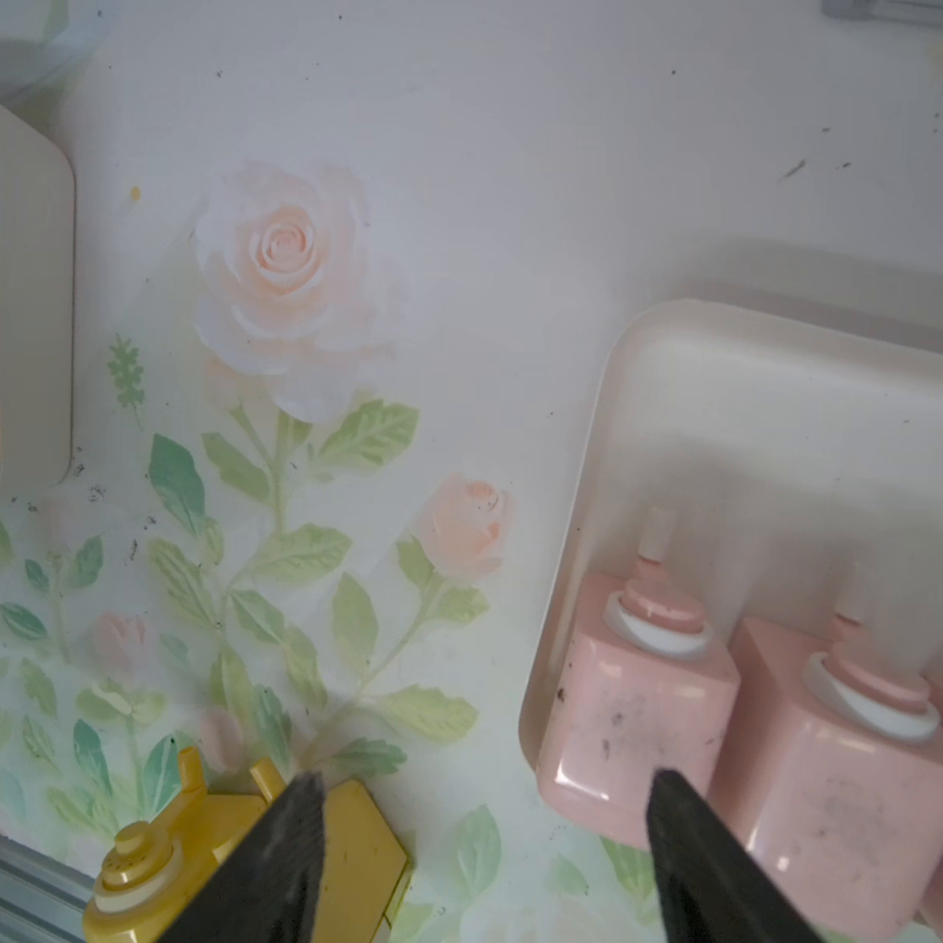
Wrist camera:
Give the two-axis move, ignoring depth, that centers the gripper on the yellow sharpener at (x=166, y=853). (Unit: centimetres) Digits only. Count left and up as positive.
15.3, -16.7
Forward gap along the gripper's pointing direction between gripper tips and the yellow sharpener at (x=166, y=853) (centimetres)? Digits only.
8.9
